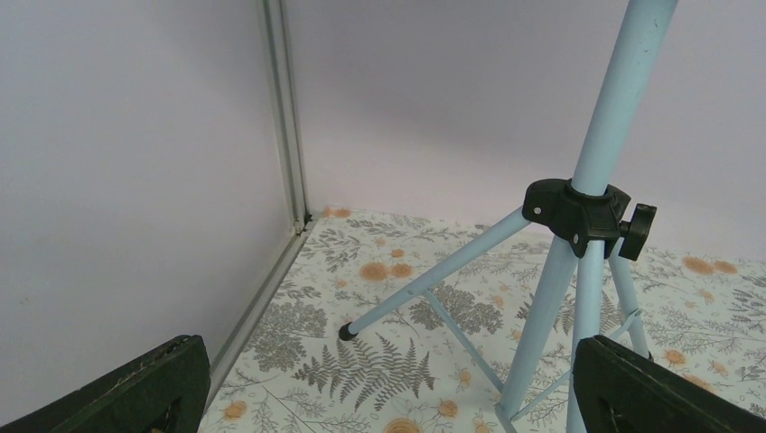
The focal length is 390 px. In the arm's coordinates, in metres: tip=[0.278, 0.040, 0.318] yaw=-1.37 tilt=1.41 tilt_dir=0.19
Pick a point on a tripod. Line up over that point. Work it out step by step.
Tripod: at (575, 205)
Spot straight below the gripper: below the image
Gap right in the image ≈ 0.107 m
Gap up in the image ≈ 0.130 m
Image right, in the arm's axes = (cos(yaw), sin(yaw)) = (cos(-1.37), sin(-1.37)) = (0.199, -0.980)
Image up, in the arm's axes = (-sin(yaw), cos(yaw)) = (0.980, 0.199)
Move = gap right × image right + gap up × image up = 0.107 × (0.199, -0.980) + 0.130 × (0.980, 0.199) = (0.149, -0.079) m
Goal = tip + move = (0.278, 0.040) + (0.149, -0.079) = (0.427, -0.039) m
Length of the move = √(0.149² + (-0.079)²) = 0.169 m
Already lined up (within 0.02 m)? 0.169 ≥ 0.02, so no
